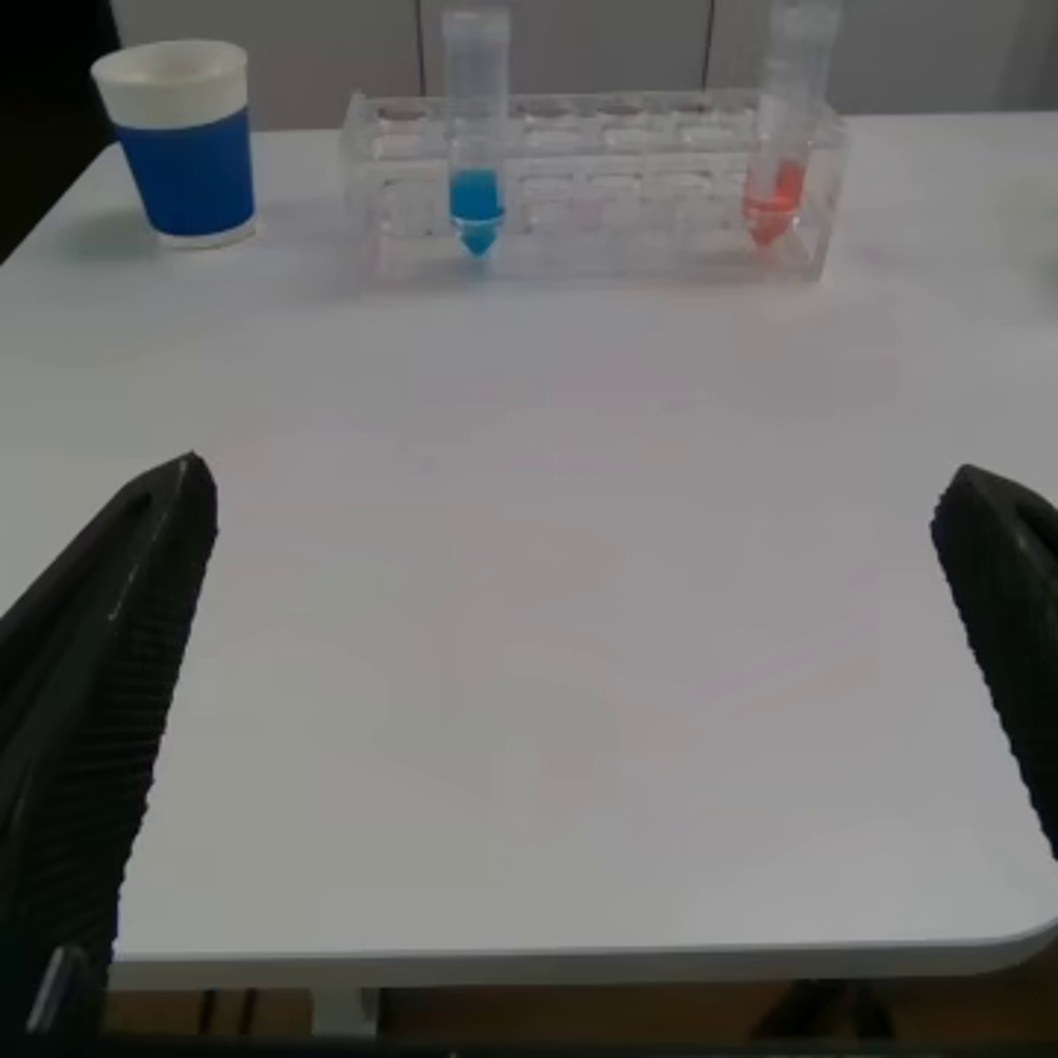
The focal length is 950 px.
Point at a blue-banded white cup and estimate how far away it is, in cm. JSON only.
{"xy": [171, 83], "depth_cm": 46.1}
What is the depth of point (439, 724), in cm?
27.8
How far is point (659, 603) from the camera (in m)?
0.312
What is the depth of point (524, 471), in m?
0.367
